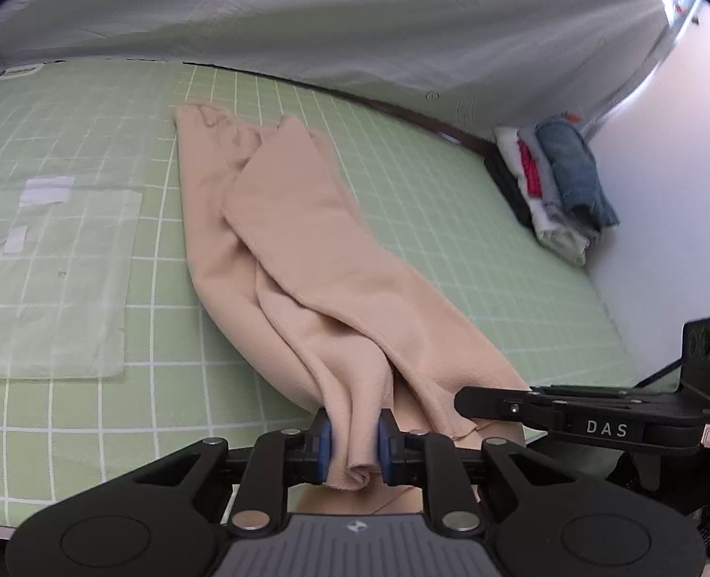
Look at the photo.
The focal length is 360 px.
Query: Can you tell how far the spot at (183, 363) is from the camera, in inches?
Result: About 8.8in
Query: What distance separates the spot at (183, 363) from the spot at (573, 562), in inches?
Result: About 9.6in
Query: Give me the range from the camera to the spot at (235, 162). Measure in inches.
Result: About 14.0in
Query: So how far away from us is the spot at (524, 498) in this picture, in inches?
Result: About 2.3in
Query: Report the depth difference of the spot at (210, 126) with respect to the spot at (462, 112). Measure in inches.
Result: About -13.3in
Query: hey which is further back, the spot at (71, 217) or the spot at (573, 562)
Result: The spot at (71, 217)
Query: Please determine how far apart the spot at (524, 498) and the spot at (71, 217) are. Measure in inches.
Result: About 14.0in
